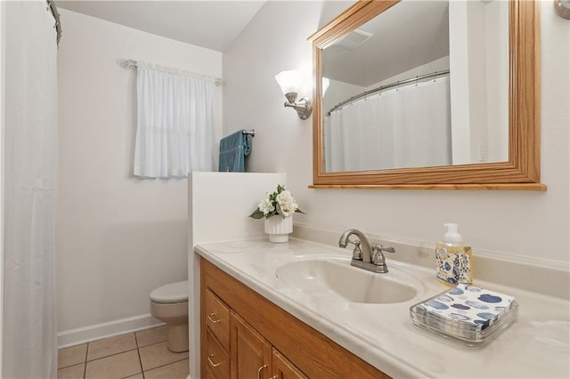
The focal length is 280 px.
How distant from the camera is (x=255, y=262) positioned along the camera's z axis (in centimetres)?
109

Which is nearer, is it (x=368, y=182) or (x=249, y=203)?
(x=368, y=182)

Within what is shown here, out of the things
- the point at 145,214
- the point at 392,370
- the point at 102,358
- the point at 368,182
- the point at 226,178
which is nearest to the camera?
the point at 392,370

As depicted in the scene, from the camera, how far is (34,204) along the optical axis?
1.14 metres

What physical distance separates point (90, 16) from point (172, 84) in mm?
706

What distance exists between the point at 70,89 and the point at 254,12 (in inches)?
57.5

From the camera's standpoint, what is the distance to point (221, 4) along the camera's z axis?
6.56ft

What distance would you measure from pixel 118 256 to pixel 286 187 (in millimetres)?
1502

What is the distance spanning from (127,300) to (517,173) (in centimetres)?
256

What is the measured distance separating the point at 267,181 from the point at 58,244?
1612 millimetres

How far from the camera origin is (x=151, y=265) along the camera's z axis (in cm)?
234

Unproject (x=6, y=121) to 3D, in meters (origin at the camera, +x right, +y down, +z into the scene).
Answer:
(-0.89, -0.22, 0.91)

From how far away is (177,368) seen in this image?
1.77m

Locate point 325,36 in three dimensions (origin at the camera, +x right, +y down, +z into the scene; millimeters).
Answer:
(202, -763, 1414)

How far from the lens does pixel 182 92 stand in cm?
243

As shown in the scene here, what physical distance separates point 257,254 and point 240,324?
0.32 meters

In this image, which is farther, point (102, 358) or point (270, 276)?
point (102, 358)

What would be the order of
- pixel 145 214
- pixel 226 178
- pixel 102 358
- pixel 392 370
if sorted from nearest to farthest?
pixel 392 370 < pixel 226 178 < pixel 102 358 < pixel 145 214

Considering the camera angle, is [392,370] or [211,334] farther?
[211,334]

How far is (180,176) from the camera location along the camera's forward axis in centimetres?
242

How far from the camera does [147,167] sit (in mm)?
2262

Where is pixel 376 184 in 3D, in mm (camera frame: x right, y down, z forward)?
(375, -20, 1164)

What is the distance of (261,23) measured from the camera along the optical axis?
2.07m
